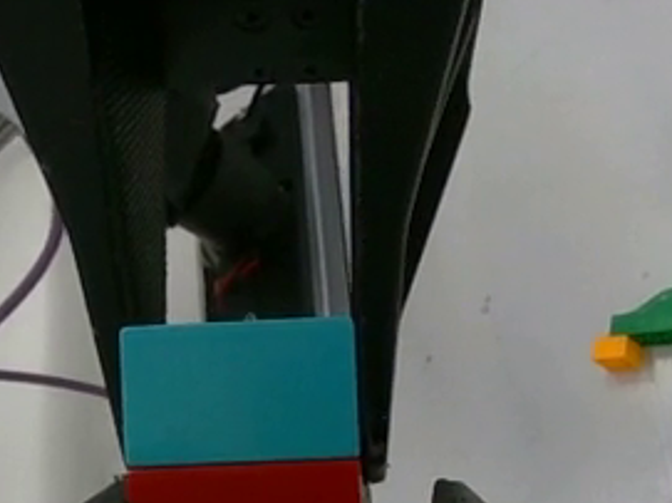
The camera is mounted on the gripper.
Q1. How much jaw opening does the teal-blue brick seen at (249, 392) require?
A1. Roughly 1.9 centimeters.

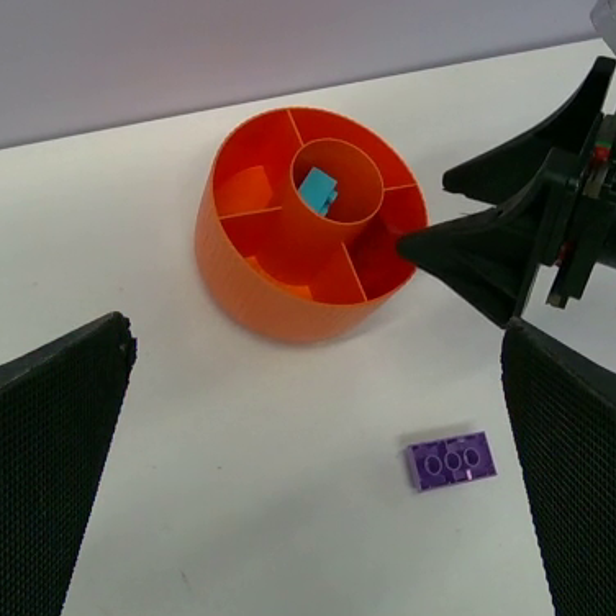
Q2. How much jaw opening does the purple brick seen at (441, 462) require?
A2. Roughly 3.0 centimeters.

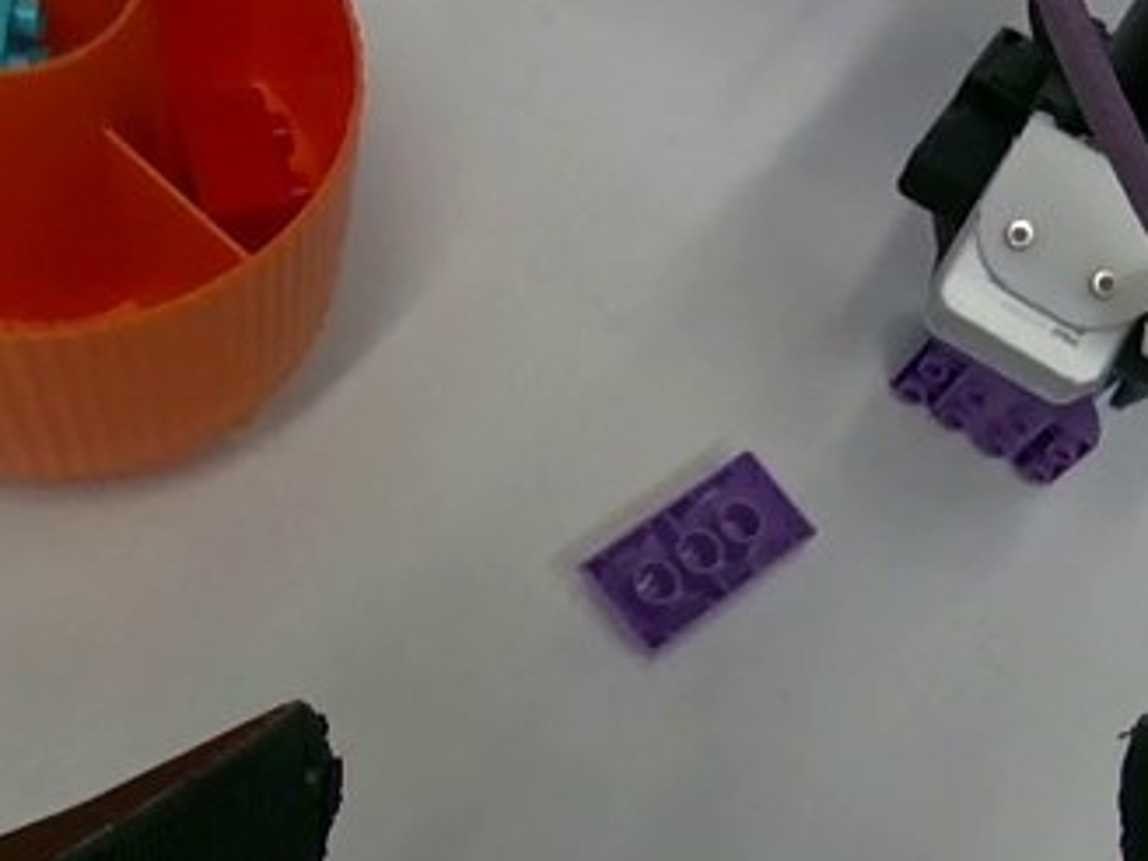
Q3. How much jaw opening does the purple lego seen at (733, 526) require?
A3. Roughly 3.0 centimeters.

